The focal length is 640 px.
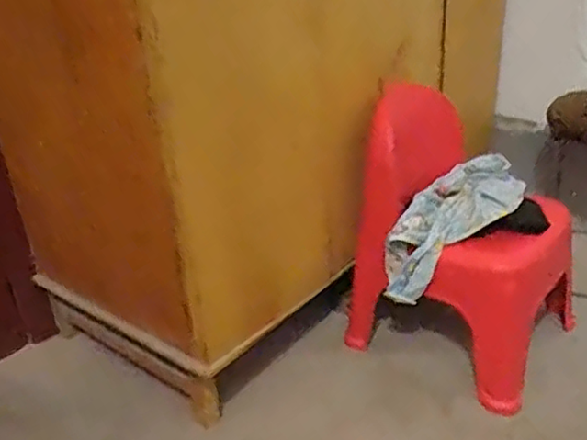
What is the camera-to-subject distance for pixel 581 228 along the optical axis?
1.564 metres

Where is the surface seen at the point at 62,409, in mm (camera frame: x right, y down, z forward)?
(-447, 366, 1237)

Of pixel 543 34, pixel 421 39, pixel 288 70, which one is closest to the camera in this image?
pixel 288 70

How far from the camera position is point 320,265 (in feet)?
4.288

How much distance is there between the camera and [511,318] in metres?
1.220

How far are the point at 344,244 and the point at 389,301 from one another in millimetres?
148

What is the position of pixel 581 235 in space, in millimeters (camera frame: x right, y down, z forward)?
(721, 39, 1573)

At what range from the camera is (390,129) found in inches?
46.58

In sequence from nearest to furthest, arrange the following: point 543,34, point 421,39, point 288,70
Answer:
1. point 288,70
2. point 421,39
3. point 543,34

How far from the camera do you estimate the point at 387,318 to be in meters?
1.303

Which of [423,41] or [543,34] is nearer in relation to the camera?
[423,41]

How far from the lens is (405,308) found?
1.253 meters

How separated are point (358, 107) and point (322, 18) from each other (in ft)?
0.853

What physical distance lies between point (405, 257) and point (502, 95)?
32.93 inches

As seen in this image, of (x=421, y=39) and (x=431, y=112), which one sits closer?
(x=431, y=112)

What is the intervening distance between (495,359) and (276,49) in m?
0.716

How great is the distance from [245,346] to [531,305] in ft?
1.833

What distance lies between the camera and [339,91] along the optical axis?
1.341 m

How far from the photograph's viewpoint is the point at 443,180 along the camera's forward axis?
4.454 ft

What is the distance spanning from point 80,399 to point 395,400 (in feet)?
1.999

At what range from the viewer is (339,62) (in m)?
1.276

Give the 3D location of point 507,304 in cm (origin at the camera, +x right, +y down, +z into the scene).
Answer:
(41.4, 16.4, 122.1)
